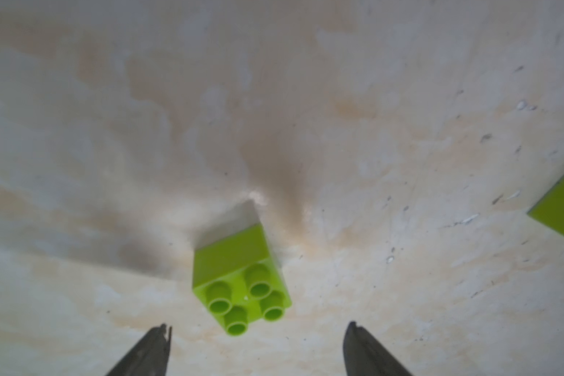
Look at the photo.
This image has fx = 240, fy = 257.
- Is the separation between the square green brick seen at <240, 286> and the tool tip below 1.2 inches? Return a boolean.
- true
